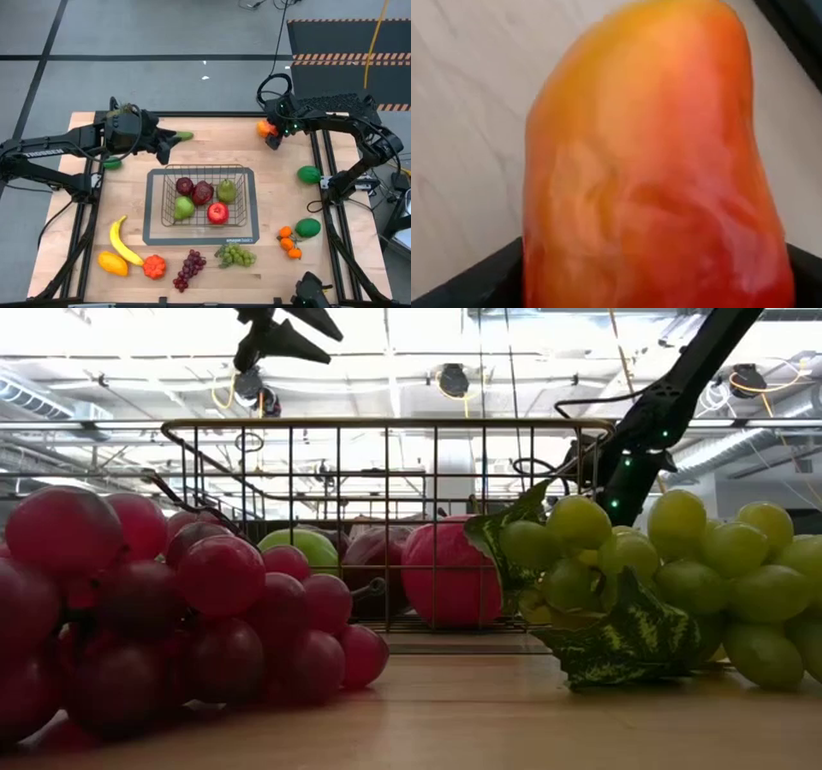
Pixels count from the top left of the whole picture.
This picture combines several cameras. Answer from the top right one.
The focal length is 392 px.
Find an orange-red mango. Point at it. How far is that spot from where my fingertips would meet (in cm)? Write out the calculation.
Where the fingertips would meet: pixel (642, 250), depth ≈ 10.9 cm
Orange-red mango: pixel (654, 207), depth ≈ 7.1 cm
Ahead = object depth - fingertip depth = 7.1 - 10.9 = -3.8 cm
Right of the fingertips ≈ -0.1 cm
Down from the fingertips ≈ -1.4 cm
Straight-line distance = √(ahead² + right² + down²) = √((-3.8)² + (-0.1)² + (-1.4)²) = 4.1 cm
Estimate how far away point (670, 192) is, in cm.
7.2
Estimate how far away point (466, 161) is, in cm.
13.3
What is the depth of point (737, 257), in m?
0.070
